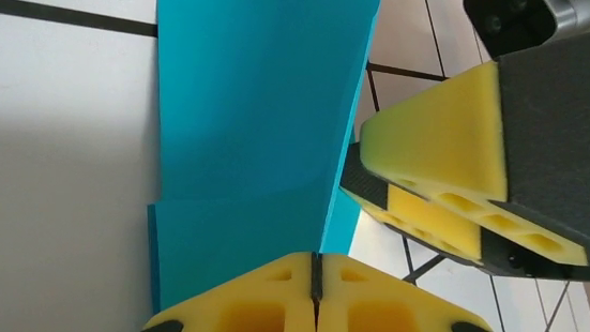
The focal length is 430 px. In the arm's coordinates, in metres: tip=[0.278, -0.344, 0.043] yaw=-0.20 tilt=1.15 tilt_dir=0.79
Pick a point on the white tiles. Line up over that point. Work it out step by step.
White tiles: pixel (33, 182)
Spot straight below the gripper: (233, 278)
Gap right in the image ≈ -0.049 m
Gap up in the image ≈ 0.017 m
Image right, in the arm's axes = (cos(yaw), sin(yaw)) = (cos(-0.20), sin(-0.20)) = (0.980, -0.199)
Image up, in the arm's axes = (-sin(yaw), cos(yaw)) = (0.199, 0.980)
Move = gap right × image right + gap up × image up = -0.049 × (0.980, -0.199) + 0.017 × (0.199, 0.980) = (-0.045, 0.026) m
New position = tip + move = (0.278, -0.344) + (-0.045, 0.026) = (0.233, -0.318) m
Length of the move = √((-0.045)² + 0.026²) = 0.052 m
Lined up already (within 0.02 m)? 0.052 ≥ 0.02, so no
